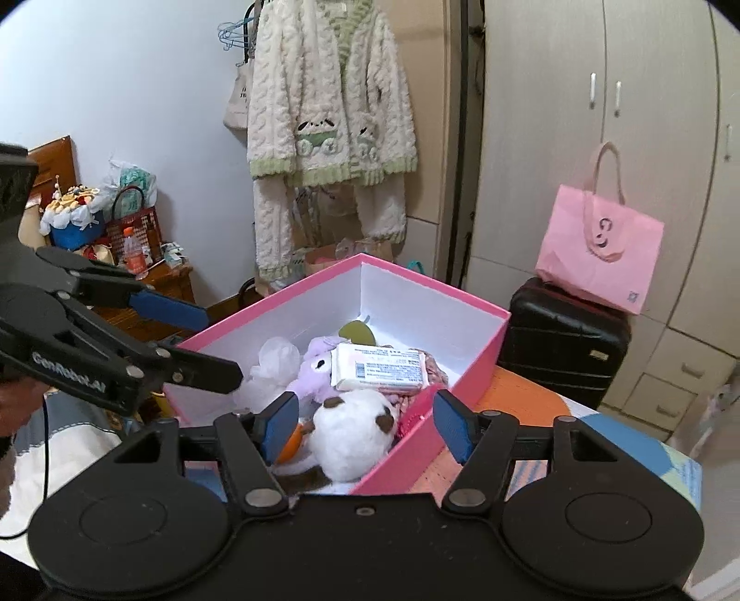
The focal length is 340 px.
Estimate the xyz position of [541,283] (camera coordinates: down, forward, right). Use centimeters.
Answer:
(-10.9, 88.9, 50.3)

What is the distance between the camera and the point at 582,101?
64.0cm

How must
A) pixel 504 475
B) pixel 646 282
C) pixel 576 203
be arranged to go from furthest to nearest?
pixel 576 203
pixel 646 282
pixel 504 475

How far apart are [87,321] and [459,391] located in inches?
10.02

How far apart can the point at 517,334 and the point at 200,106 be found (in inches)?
56.47

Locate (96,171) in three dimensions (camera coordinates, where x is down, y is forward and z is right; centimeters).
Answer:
(-56.1, 90.6, -100.3)

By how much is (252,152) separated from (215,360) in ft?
2.68

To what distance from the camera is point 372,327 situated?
0.48 m

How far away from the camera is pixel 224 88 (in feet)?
3.67

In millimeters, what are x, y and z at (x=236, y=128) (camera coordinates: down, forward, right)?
(-832, 1252, -553)

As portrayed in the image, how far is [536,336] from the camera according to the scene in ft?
2.72

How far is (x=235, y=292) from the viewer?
1.63m

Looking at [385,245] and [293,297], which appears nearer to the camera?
[293,297]

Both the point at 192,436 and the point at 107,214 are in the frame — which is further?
the point at 107,214

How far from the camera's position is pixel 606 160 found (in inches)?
26.77

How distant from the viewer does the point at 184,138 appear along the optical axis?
1118mm

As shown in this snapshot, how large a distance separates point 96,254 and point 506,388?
122.1 centimetres

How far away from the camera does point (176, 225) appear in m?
1.27

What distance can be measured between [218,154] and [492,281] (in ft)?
3.98

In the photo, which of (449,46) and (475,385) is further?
(449,46)

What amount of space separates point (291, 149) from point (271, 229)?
0.857 feet

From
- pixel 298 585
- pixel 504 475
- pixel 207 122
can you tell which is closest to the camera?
pixel 298 585

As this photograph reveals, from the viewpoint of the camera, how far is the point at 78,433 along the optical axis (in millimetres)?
535
